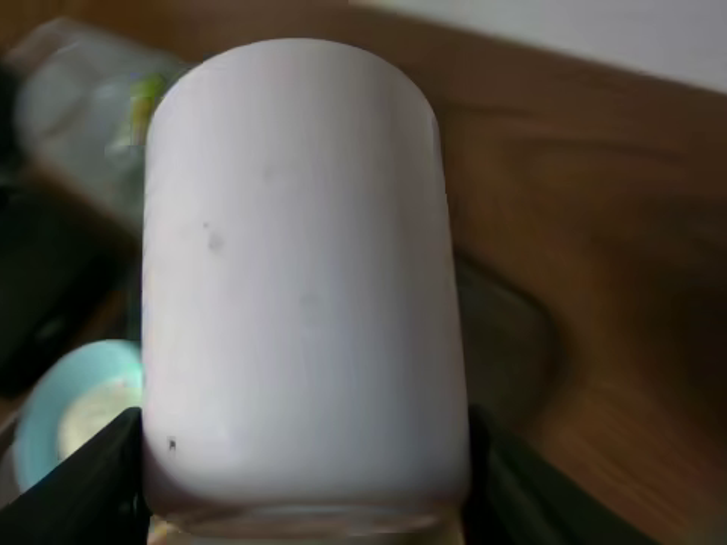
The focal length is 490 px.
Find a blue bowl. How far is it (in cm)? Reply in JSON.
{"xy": [103, 362], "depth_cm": 38.8}
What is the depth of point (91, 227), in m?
0.54
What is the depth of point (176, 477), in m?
0.08
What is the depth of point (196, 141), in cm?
9.3
